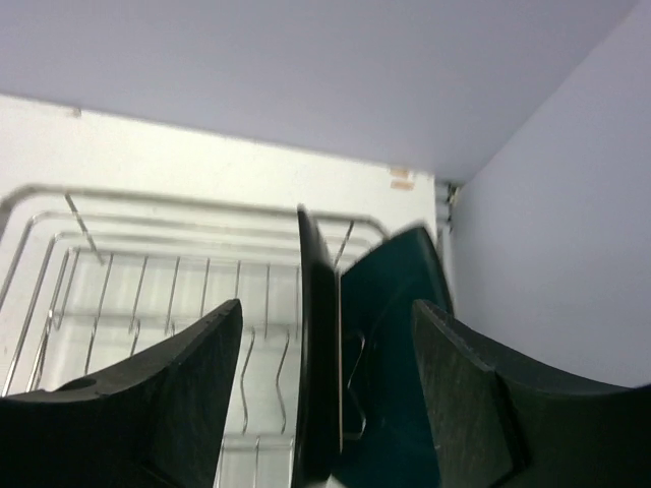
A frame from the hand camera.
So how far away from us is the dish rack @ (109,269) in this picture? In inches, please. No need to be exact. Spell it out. Sixteen inches.
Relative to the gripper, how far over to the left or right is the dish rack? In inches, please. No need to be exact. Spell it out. Left nine inches.
